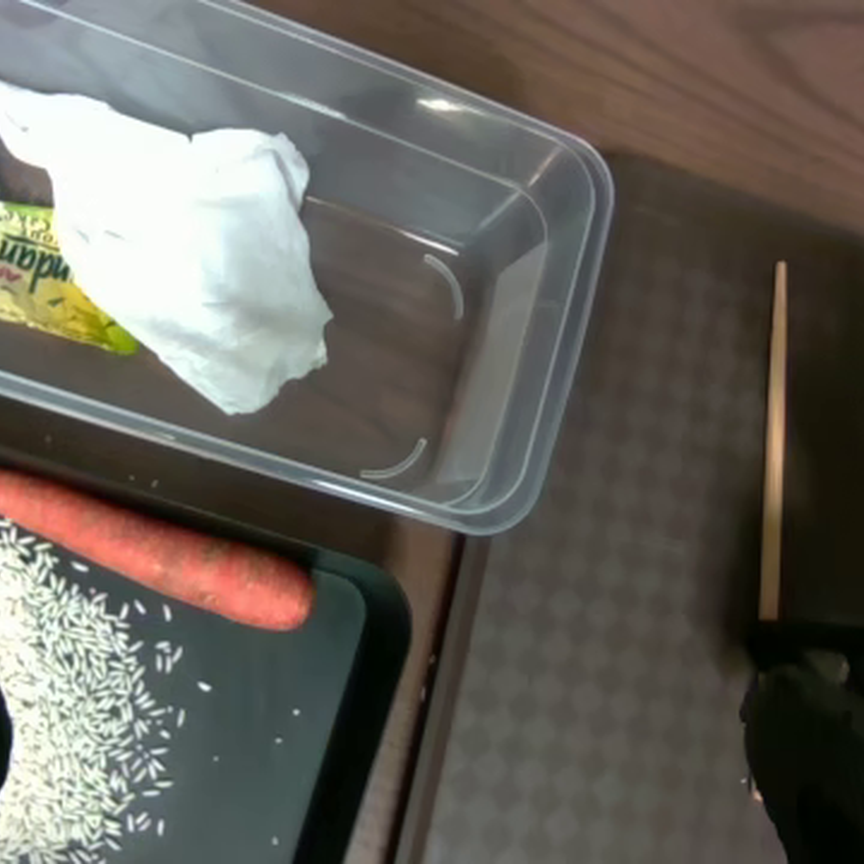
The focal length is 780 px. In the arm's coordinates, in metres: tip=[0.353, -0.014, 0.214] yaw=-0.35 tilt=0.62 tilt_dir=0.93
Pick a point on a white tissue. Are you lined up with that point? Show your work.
White tissue: at (178, 231)
Spot straight below the gripper: (270, 593)
Error right in the image ≈ -0.038 m
Error up in the image ≈ 0.133 m
Image right, in the arm's axes = (cos(yaw), sin(yaw)) = (cos(-0.35), sin(-0.35)) = (0.939, -0.343)
Image up, in the arm's axes = (-sin(yaw), cos(yaw)) = (0.343, 0.939)
Move = error right · image right + error up · image up = -0.038 · (0.939, -0.343) + 0.133 · (0.343, 0.939) = (0.010, 0.138) m
New position = tip + move = (0.353, -0.014) + (0.010, 0.138) = (0.363, 0.124) m
Distance to move = √(0.010² + 0.138²) = 0.138 m
Lined up (within 0.02 m)? 0.138 ≥ 0.02, so no
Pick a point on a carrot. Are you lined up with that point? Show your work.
Carrot: at (217, 574)
Spot straight below the gripper: (270, 593)
Error right in the image ≈ -0.019 m
Error up in the image ≈ 0.007 m
Image right, in the arm's axes = (cos(yaw), sin(yaw)) = (cos(-0.35), sin(-0.35)) = (0.939, -0.343)
Image up, in the arm's axes = (-sin(yaw), cos(yaw)) = (0.343, 0.939)
Move = error right · image right + error up · image up = -0.019 · (0.939, -0.343) + 0.007 · (0.343, 0.939) = (-0.015, 0.013) m
New position = tip + move = (0.353, -0.014) + (-0.015, 0.013) = (0.338, -0.001) m
Distance to move = √((-0.015)² + 0.013²) = 0.01985 m
Lined up (within 0.02 m)? 0.01985 < 0.02, so yes
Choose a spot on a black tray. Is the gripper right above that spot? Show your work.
Black tray: at (260, 805)
Spot straight below the gripper: (270, 593)
Error right in the image ≈ -0.001 m
Error up in the image ≈ -0.082 m
Image right, in the arm's axes = (cos(yaw), sin(yaw)) = (cos(-0.35), sin(-0.35)) = (0.939, -0.343)
Image up, in the arm's axes = (-sin(yaw), cos(yaw)) = (0.343, 0.939)
Move = error right · image right + error up · image up = -0.001 · (0.939, -0.343) + (-0.082) · (0.343, 0.939) = (-0.029, -0.077) m
New position = tip + move = (0.353, -0.014) + (-0.029, -0.077) = (0.324, -0.091) m
Distance to move = √((-0.029)² + (-0.077)²) = 0.082 m
Lined up (within 0.02 m)? 0.082 ≥ 0.02, so no
